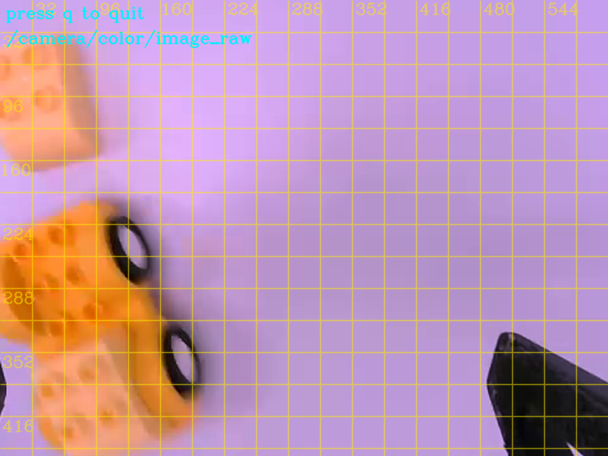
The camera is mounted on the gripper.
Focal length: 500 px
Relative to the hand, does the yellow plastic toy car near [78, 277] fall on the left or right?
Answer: Hmm, left.
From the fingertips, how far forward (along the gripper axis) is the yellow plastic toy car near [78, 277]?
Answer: That'd be 0.083 m.
